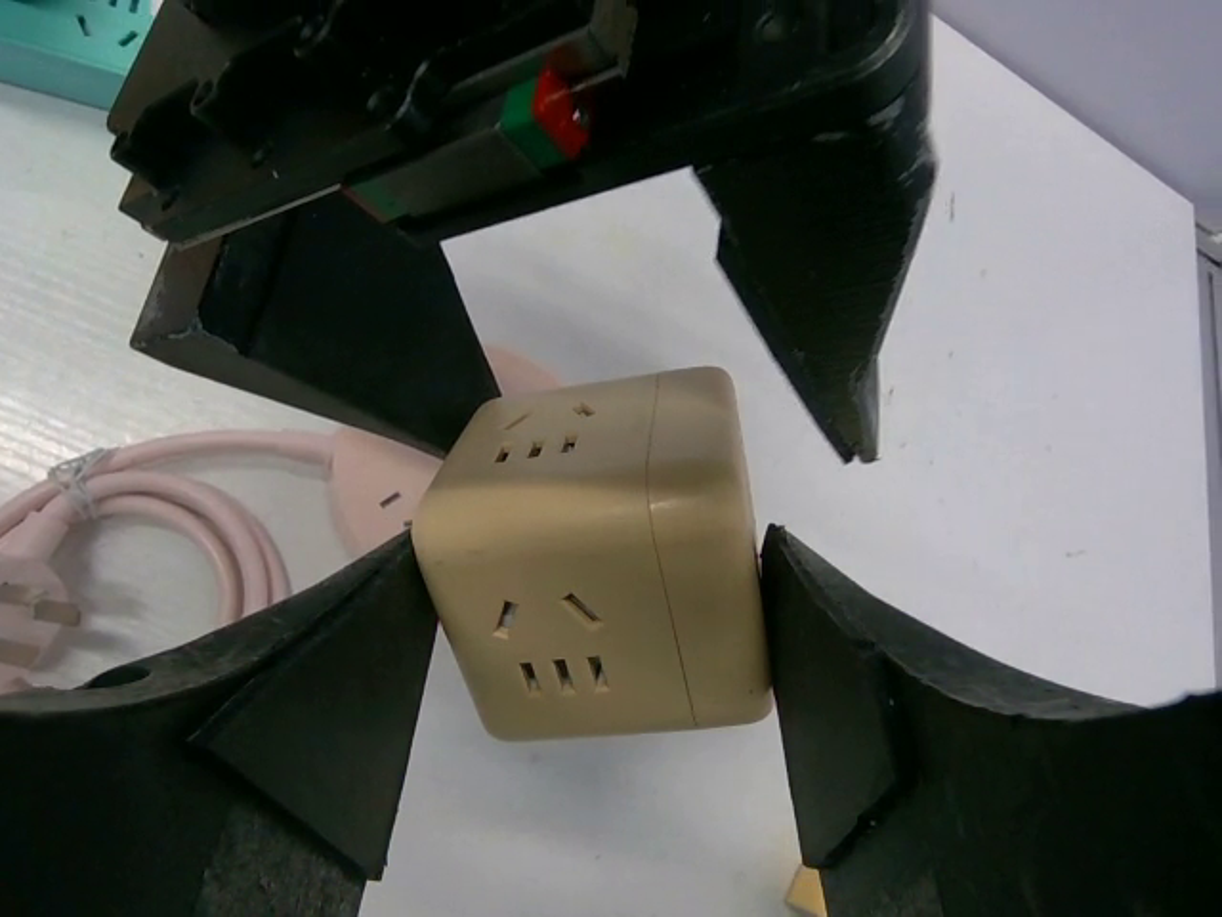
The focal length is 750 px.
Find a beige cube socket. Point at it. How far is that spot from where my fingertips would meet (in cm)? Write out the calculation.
Where the fingertips would meet: pixel (599, 548), depth ≈ 14.9 cm
Beige cube socket: pixel (583, 530), depth ≈ 12.1 cm
Forward = object depth − fingertip depth = 12.1 − 14.9 = -2.8 cm
Right of the fingertips ≈ -0.2 cm
Down from the fingertips ≈ -0.6 cm
Distance = √(forward² + right² + down²) = √((-2.8)² + (-0.2)² + (-0.6)²) = 2.9 cm
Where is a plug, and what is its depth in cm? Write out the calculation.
Position in the image: (35, 606)
Edge pixels: (40, 512), (40, 660)
Size in the image = 660 − 512 = 148 px
True size ≈ 4.7 cm
Depth = focal length × true size ÷ size in the image = 750 × 4.7 ÷ 148 = 23.8 cm
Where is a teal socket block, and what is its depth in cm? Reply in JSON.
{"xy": [69, 48], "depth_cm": 26.4}
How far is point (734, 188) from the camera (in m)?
0.077
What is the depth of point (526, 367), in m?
0.300
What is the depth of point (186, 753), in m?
0.065
